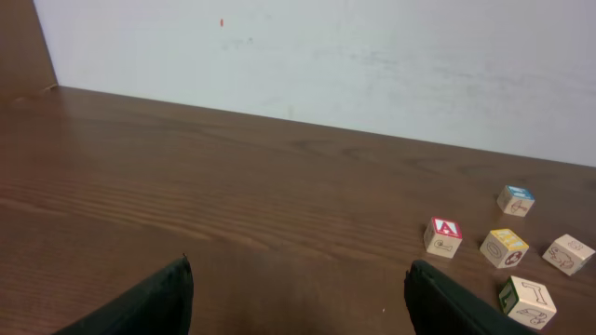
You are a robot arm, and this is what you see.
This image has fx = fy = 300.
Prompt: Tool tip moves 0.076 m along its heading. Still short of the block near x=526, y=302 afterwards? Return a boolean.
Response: True

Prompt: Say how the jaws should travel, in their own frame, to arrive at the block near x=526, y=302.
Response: Right 0.200 m, down 0.150 m, forward 0.114 m

